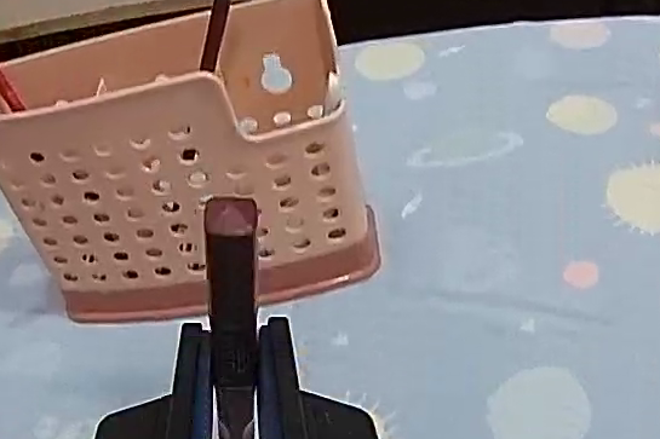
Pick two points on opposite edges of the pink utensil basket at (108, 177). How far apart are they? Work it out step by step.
Real size ≈ 18.2 cm
Edge pixels: (13, 209), (352, 131)
Apparent size = √((352 − 13)² + (209 − 131)²) = 348 px
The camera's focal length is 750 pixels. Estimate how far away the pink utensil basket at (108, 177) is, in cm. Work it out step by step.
Distance from the camera = focal length × real size / apparent size = 750 × 18.2 / 348 = 39.2 cm
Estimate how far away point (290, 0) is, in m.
0.372
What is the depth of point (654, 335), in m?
0.316
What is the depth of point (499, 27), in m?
0.577
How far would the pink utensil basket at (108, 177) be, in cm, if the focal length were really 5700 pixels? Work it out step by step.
Distance from the camera = focal length × real size / apparent size = 5700 × 18.2 / 348 = 298.1 cm
